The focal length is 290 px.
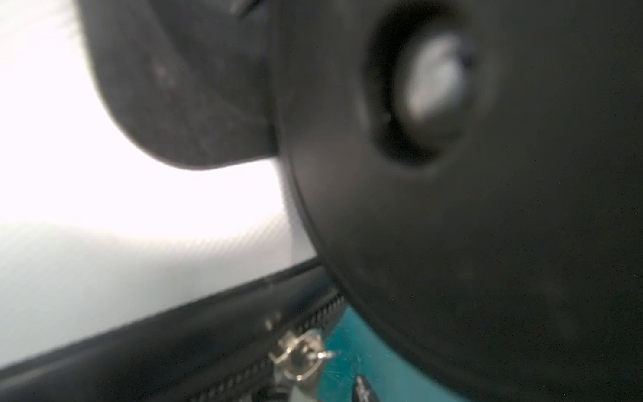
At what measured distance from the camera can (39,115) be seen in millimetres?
40

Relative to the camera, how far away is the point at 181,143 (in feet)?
0.163

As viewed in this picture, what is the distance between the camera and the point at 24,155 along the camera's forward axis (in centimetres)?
3.9

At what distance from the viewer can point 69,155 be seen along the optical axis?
0.138 feet

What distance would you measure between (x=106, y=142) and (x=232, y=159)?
0.020 metres

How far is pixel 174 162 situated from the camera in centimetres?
4.9

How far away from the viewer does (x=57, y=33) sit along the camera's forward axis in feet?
0.130

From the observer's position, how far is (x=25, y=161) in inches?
1.55

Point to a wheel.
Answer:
(520, 205)

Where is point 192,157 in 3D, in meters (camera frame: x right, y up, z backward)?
(-0.023, 0.007, -0.050)

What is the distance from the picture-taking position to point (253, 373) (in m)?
0.072

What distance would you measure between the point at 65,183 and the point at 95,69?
0.056ft

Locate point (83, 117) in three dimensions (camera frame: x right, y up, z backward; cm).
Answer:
(-3.7, 1.2, -4.2)
